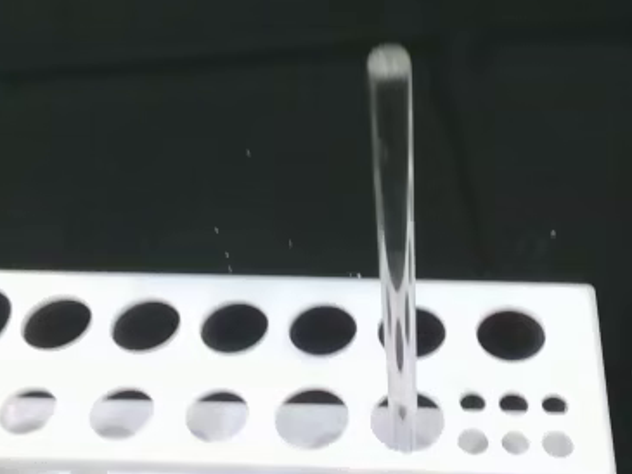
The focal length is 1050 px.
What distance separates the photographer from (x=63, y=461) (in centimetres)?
31.5

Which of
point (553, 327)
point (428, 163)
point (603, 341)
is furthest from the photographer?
point (428, 163)

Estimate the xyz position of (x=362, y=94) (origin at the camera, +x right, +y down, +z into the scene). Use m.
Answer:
(0.024, -0.074, 0.542)

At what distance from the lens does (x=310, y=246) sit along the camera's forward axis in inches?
18.76

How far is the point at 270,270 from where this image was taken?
469 millimetres

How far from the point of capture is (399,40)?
0.568 metres

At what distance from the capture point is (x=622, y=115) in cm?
52.0

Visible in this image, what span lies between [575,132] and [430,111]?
2.88 inches

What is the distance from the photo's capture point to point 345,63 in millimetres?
559

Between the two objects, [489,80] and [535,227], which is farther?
[489,80]

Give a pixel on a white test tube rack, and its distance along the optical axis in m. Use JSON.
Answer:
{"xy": [262, 377], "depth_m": 0.328}

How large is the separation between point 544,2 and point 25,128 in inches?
11.27

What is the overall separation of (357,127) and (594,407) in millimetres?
246

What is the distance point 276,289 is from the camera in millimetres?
351

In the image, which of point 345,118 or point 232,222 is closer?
point 232,222

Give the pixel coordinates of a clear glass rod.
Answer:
(390, 229)

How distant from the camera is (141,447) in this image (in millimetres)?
315

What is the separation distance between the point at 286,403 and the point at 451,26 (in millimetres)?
305

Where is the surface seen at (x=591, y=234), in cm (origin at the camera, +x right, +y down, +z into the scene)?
(12.4, -0.1, 47.1)
